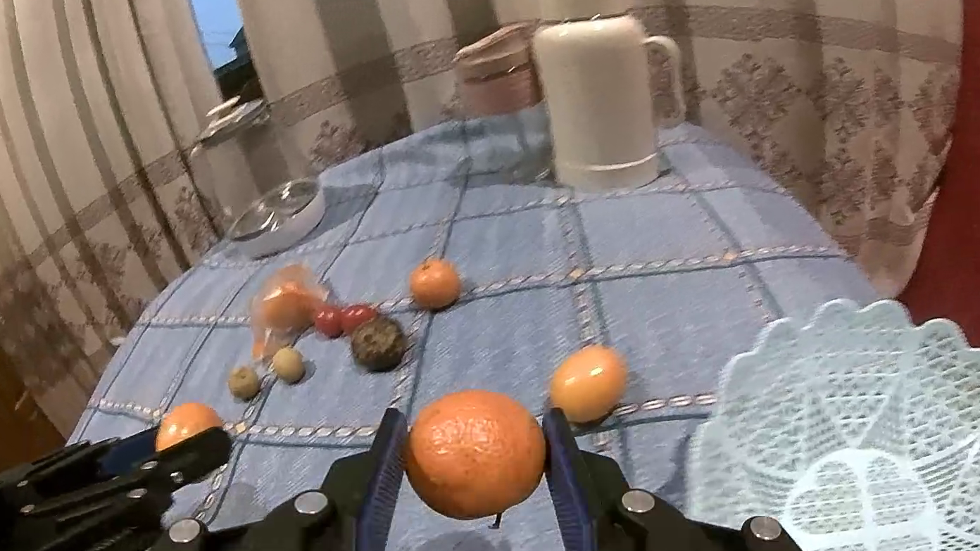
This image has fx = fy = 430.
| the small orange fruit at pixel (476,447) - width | 3.5 centimetres. |
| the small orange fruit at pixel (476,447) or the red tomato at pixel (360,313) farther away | The red tomato. |
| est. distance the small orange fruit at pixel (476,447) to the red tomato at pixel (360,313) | 24.7 centimetres. |
